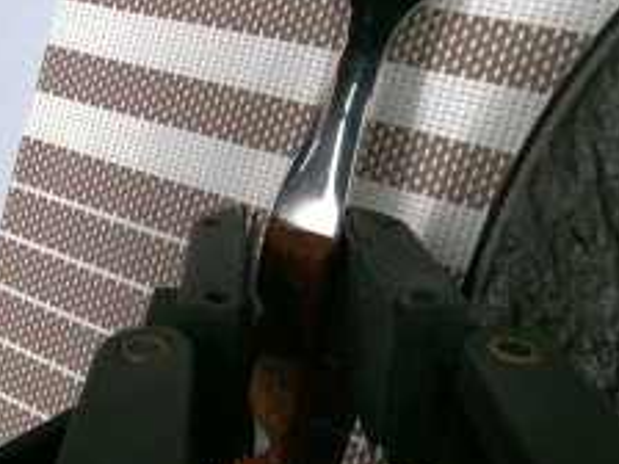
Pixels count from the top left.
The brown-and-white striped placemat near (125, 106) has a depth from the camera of 13cm.
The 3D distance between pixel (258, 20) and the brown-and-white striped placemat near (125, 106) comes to 3cm.
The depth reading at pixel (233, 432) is 8cm.
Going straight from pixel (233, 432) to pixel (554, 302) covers 5cm.
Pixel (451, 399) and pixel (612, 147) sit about 4cm from each other.
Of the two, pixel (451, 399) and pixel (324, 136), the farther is pixel (324, 136).
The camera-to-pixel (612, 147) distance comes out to 9cm.
